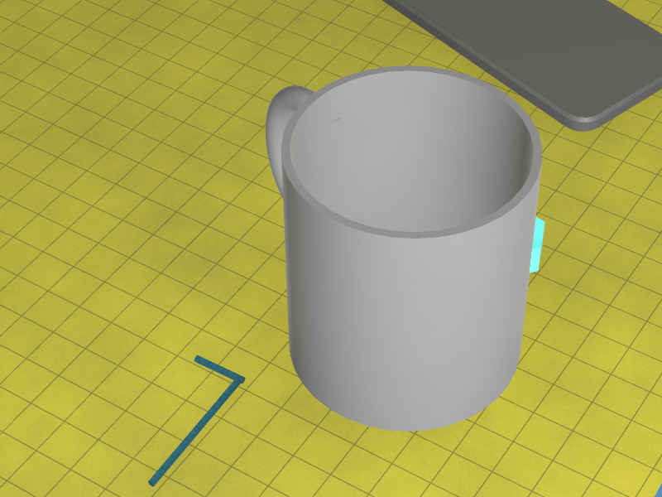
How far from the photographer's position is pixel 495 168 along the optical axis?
22.98 inches

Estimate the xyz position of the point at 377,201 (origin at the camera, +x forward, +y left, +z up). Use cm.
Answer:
(61.5, -1.8, 1.8)

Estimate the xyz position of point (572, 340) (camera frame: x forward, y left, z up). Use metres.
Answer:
(0.611, -0.093, -0.035)

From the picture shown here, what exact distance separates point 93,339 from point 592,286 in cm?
19.7

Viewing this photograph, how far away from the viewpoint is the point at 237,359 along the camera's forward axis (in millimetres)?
606

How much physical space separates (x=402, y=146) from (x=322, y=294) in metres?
0.079

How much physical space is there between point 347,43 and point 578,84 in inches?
4.38

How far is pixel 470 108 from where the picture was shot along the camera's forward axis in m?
0.575

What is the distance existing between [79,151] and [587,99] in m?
0.224

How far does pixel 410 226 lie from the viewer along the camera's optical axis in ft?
2.055

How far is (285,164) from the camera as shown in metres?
0.537

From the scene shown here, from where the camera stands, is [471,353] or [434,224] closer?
[471,353]

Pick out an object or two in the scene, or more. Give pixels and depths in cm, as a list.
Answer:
- mug (403, 291): 52.9 cm

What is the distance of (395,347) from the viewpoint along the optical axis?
0.549 m

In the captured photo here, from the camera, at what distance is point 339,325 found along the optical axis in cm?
55.2

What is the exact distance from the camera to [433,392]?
566mm

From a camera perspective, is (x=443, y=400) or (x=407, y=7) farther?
(x=407, y=7)

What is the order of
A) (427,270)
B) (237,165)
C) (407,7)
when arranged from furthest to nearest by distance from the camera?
(407,7)
(237,165)
(427,270)
